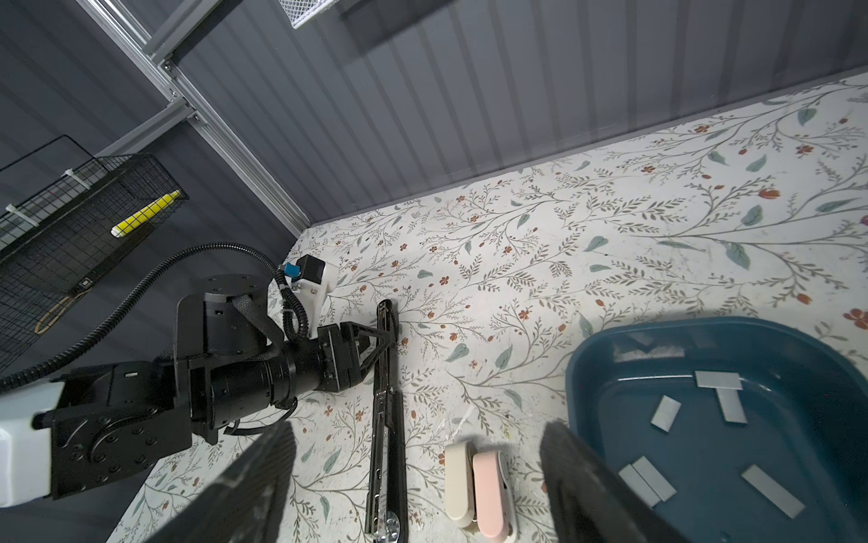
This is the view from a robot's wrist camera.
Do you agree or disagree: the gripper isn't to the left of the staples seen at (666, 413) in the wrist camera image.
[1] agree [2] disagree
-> [2] disagree
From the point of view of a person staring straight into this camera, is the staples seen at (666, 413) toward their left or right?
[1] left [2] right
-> [1] left
